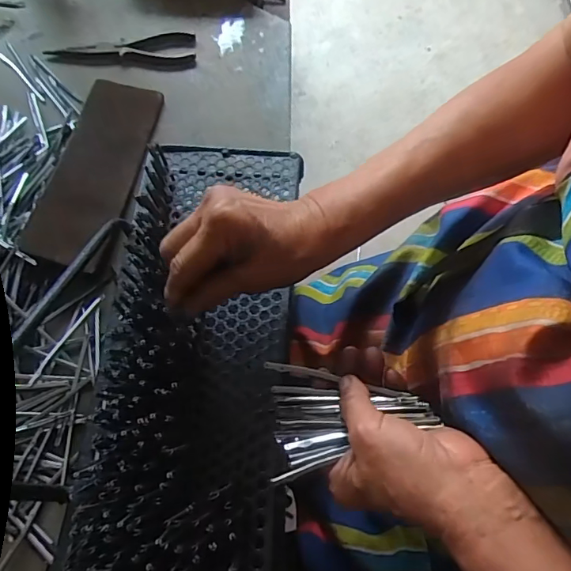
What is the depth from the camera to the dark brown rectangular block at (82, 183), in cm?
52.3
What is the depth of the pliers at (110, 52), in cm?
60.8
